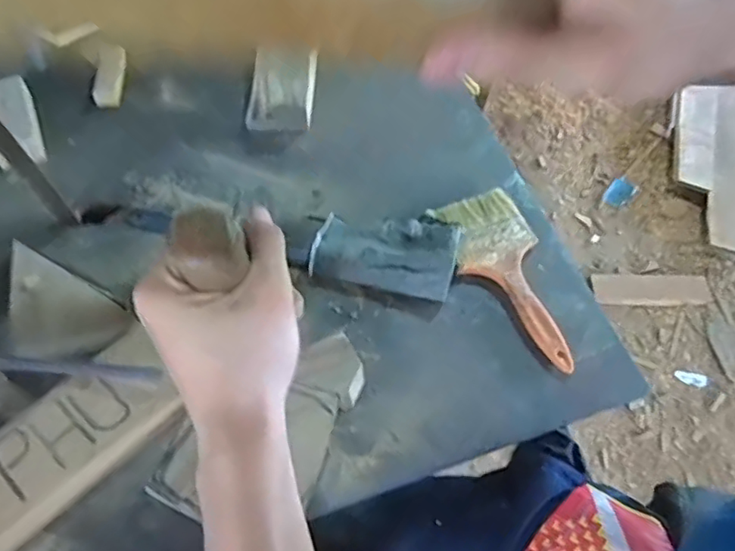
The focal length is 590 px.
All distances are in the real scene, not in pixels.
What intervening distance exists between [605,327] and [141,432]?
39.8 centimetres

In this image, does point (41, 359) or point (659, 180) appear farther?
point (659, 180)

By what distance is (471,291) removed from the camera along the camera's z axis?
53.9 cm

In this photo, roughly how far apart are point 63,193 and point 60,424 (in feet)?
0.783

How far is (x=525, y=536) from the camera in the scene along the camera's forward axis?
0.465 m

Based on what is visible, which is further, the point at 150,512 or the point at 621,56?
the point at 150,512

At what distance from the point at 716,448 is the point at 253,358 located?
4.271ft

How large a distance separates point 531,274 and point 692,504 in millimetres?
232

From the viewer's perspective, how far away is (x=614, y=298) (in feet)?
4.758

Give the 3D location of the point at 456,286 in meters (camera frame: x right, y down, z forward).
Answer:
(0.081, 0.010, 0.540)

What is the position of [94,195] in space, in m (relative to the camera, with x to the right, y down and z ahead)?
(-0.265, -0.077, 0.568)

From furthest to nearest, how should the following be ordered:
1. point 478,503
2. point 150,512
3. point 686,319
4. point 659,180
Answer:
point 659,180
point 686,319
point 478,503
point 150,512

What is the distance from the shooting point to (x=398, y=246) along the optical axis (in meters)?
0.539

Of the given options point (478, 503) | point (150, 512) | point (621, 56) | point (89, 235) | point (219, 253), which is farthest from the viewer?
point (89, 235)

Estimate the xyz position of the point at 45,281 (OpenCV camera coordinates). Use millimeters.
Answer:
(-267, 5, 486)

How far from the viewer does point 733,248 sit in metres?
1.502

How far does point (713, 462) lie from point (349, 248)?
110.4 cm

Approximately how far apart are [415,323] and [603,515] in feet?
0.682

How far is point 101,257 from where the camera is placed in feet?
1.737

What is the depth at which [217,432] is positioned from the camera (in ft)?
0.932

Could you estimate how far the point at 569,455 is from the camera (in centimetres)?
50.4

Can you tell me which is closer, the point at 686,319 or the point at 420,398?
the point at 420,398

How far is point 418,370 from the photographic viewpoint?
1.641 ft
